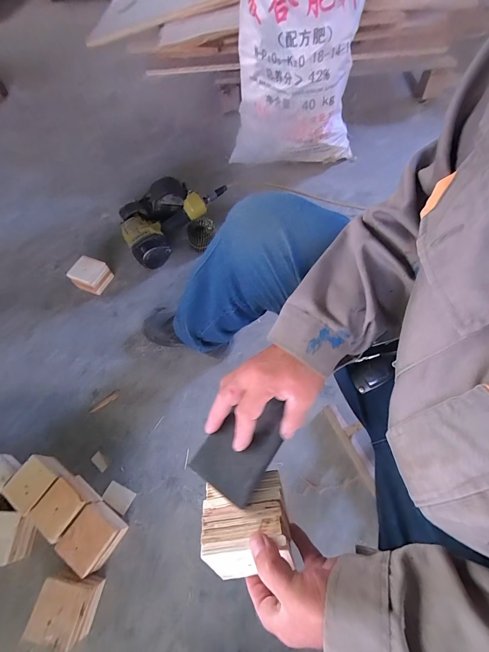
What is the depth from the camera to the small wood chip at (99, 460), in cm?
72.9
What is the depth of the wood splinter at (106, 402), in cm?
80.3
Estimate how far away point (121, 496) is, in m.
0.696
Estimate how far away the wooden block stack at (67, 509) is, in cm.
65.3
